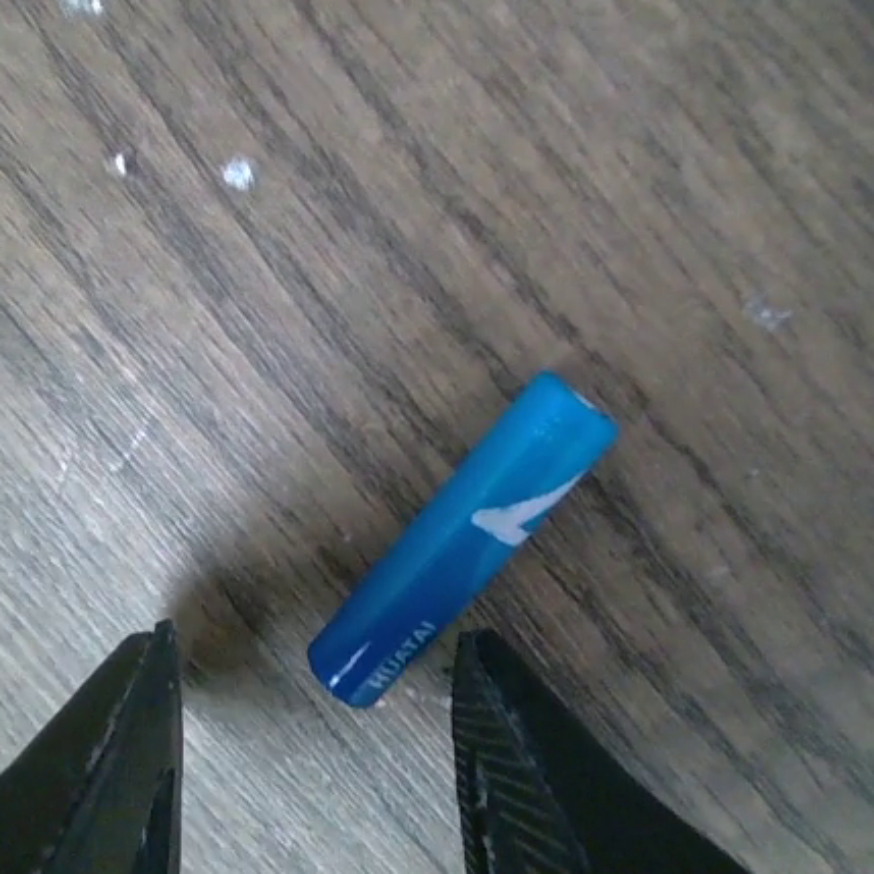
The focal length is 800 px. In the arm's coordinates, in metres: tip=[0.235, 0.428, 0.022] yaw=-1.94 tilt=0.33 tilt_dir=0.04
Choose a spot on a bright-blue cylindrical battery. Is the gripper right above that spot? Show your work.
Bright-blue cylindrical battery: at (551, 434)
Where the gripper would land: (349, 682)
Offset right in the image ~ 0.021 m
Offset up in the image ~ 0.032 m
Image right, in the arm's axes = (cos(yaw), sin(yaw)) = (cos(-1.94), sin(-1.94)) = (-0.361, -0.933)
Image up, in the arm's axes = (-sin(yaw), cos(yaw)) = (0.933, -0.361)
Move = offset right * image right + offset up * image up = 0.021 * (-0.361, -0.933) + 0.032 * (0.933, -0.361) = (0.022, -0.031) m
Goal = tip + move = (0.235, 0.428) + (0.022, -0.031) = (0.257, 0.397) m
Length of the move = sqrt(0.022**2 + (-0.031)**2) = 0.038 m
Lined up (within 0.02 m)? 0.038 >= 0.02, so no
